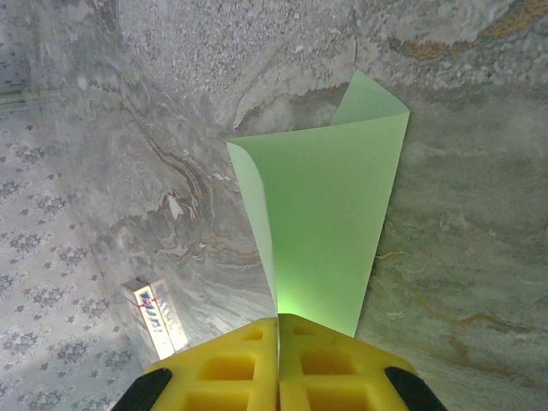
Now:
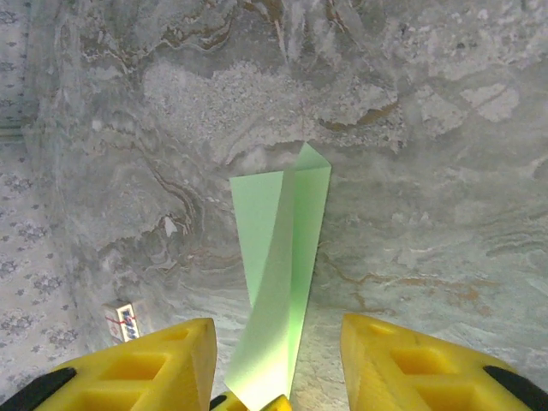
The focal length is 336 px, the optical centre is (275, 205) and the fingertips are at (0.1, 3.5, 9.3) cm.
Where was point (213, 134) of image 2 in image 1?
[212, 82]
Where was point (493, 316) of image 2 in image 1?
out of view
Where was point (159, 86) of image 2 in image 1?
[136, 19]
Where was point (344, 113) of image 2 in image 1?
[448, 19]
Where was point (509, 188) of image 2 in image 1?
out of view
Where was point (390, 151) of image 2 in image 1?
out of view
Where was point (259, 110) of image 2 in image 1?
[278, 35]
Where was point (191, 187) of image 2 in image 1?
[192, 160]
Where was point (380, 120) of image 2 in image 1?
[543, 23]
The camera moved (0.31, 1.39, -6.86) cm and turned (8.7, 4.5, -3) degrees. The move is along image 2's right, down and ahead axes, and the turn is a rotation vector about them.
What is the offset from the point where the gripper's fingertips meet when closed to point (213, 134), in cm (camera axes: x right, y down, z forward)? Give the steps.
In image 1: (212, 82)
Lens distortion: small
Corrected for the turn = (212, 82) rotated by (-8.7, -4.5, 3) degrees = (193, 132)
Shift in x = 193 - 213 = -20 px
Pixels from centre = 193 - 275 = -82 px
Depth = (focal length * move right - pixels from centre * move ahead) / shift = (336 * 0.31 - (-82) * (-6.86)) / (-20) = (104.16 - 562.52) / (-20) = -458.36 / (-20) = 22.9 cm
Right of the camera = (x - centre x) * depth / focal length = (213 - 275) * 22.9 / 336 = -4.2 cm
Down from the camera = (y - centre y) * depth / focal length = (134 - 205) * 22.9 / 336 = -4.8 cm
From the fingertips = (right, down, depth) - fingertips = (-4.2, -4.8, 22.9) - (0.1, 3.5, 9.3) = (-4.3, -8.3, 13.6) cm
Between the fingers? no
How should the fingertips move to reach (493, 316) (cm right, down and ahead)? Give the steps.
In image 1: out of view, so can't triangulate
Depth ≈ 12.3 cm
Right of the camera = (x - centre x) * depth / focal length = (493 - 275) * 12.3 / 336 = 8.0 cm
Down from the camera = (y - centre y) * depth / focal length = (316 - 205) * 12.3 / 336 = 4.1 cm
From the fingertips = (right, down, depth) - fingertips = (8.0, 4.1, 12.3) - (0.1, 3.5, 9.3) = (7.9, 0.6, 3.0) cm
Between the fingers? no
